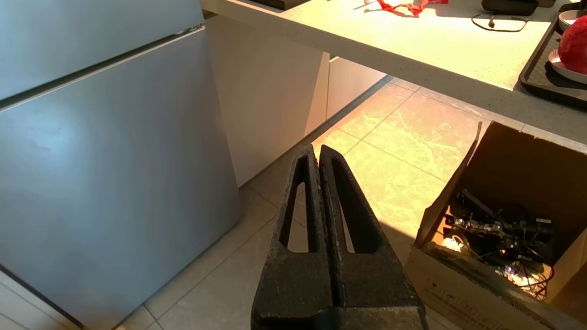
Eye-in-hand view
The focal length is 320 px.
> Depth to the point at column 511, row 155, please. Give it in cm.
101.6 cm, roughly.
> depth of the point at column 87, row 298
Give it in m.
Roughly 0.845 m from the viewpoint.
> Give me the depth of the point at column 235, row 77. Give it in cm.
It's about 97.5 cm away.
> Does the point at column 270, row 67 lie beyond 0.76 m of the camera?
yes
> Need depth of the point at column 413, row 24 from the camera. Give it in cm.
Roughly 60.1 cm.
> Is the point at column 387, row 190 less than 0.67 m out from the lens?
no
